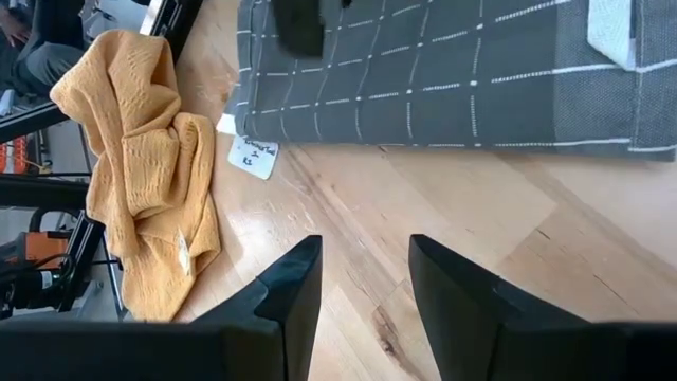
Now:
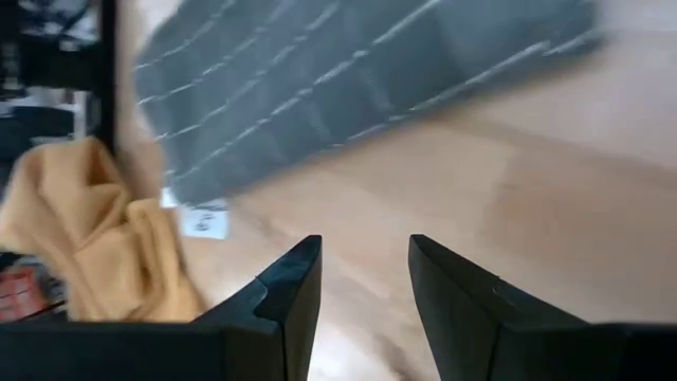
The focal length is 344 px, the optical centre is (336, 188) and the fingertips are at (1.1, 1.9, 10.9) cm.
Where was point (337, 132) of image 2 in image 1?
[421, 136]
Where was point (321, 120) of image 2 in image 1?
[410, 120]
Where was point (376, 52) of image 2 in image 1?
[488, 88]
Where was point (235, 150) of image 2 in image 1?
[318, 112]
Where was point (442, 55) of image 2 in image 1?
[544, 115]
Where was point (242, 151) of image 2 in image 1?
[324, 115]
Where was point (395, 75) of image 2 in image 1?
[495, 113]
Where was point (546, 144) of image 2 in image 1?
[588, 213]
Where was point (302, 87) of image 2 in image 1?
[409, 87]
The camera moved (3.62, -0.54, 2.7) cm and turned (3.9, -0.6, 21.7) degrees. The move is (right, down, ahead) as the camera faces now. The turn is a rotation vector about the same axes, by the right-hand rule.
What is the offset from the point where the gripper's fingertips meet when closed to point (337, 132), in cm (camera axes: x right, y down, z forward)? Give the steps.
Match in image 1: (421, 136)
Lens distortion: small
Corrected for the turn = (421, 136) rotated by (-3.9, 0.6, -21.7) degrees = (403, 131)
Shift in x = 403 - 337 = 66 px
Pixels from centre = 403 - 336 = 67 px
Depth = (focal length * move right - pixels from centre * move ahead) / shift = (344 * 3.62 - 67 * 2.7) / 66 = (1245.28 - 180.9) / 66 = 1064.38 / 66 = 16.1 cm
Right of the camera = (x - centre x) * depth / focal length = (337 - 336) * 16.1 / 344 = 0.0 cm
Down from the camera = (y - centre y) * depth / focal length = (132 - 188) * 16.1 / 344 = -2.6 cm
From the fingertips = (right, down, depth) - fingertips = (0.0, -2.6, 16.1) - (1.1, 1.9, 10.9) = (-1.1, -4.5, 5.2) cm
Between the fingers? no
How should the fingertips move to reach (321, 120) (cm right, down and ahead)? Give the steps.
Match in image 1: (410, 120)
Lens distortion: small
Corrected for the turn = (410, 120) rotated by (-3.9, 0.6, -21.7) degrees = (387, 121)
Shift in x = 387 - 321 = 66 px
Pixels from centre = 387 - 336 = 51 px
Depth = (focal length * move right - pixels from centre * move ahead) / shift = (344 * 3.62 - 51 * 2.7) / 66 = (1245.28 - 137.7) / 66 = 1107.58 / 66 = 16.8 cm
Right of the camera = (x - centre x) * depth / focal length = (321 - 336) * 16.8 / 344 = -0.7 cm
Down from the camera = (y - centre y) * depth / focal length = (120 - 188) * 16.8 / 344 = -3.3 cm
From the fingertips = (right, down, depth) - fingertips = (-0.7, -3.3, 16.8) - (1.1, 1.9, 10.9) = (-1.8, -5.2, 5.9) cm
Between the fingers? no
